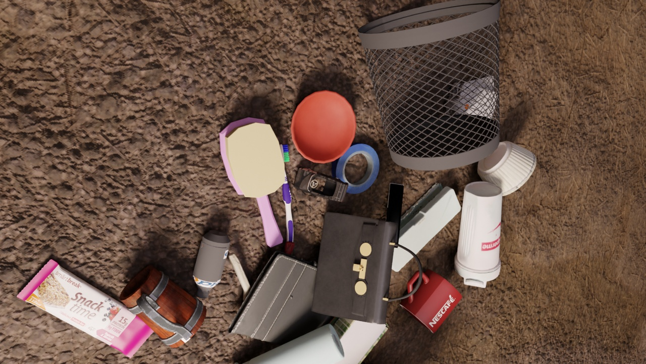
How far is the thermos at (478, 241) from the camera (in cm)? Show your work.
Edge pixels: (479, 181), (477, 286)
True size parallel to the image plane ≈ 21.8 cm
Size in the image = √((479 - 477)² + (286 - 181)²) = 105 px
Focal length ≈ 460 px
Distance from the camera = focal length × true size / size in the image = 460 × 21.8 / 105 = 95.5 cm
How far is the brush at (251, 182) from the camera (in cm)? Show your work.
Edge pixels: (238, 119), (277, 245)
True size parallel to the image plane ≈ 21.7 cm
Size in the image = √((277 - 238)² + (245 - 119)²) = 132 px
Distance from the camera = focal length × true size / size in the image = 460 × 21.7 / 132 = 75.6 cm
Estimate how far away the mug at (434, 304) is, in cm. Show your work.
Edge pixels: (409, 280), (450, 313)
True size parallel to the image plane ≈ 11.0 cm
Size in the image = √((450 - 409)² + (313 - 280)²) = 53 px
Distance from the camera = focal length × true size / size in the image = 460 × 11.0 / 53 = 95.5 cm
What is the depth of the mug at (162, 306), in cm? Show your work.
Edge pixels: (134, 276), (194, 334)
True size parallel to the image plane ≈ 12.6 cm
Size in the image = √((194 - 134)² + (334 - 276)²) = 83 px
Distance from the camera = focal length × true size / size in the image = 460 × 12.6 / 83 = 69.8 cm
